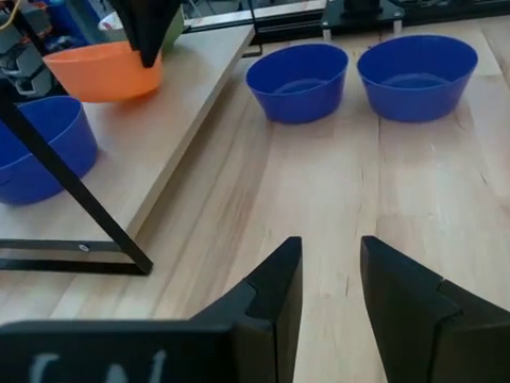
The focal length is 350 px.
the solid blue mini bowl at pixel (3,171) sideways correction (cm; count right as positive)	-24.8
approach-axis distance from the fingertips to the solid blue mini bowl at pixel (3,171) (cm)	16.4
